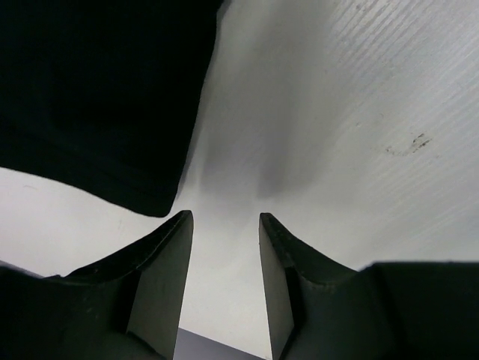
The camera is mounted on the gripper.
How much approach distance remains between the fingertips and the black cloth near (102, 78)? About 2.7 centimetres
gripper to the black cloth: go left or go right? Left
